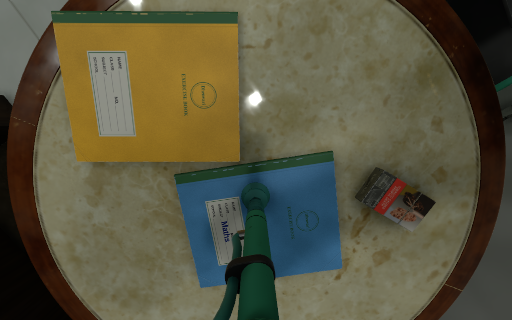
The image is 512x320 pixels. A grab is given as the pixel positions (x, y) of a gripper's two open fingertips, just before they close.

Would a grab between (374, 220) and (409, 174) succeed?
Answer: Yes

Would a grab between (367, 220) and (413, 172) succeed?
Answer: Yes

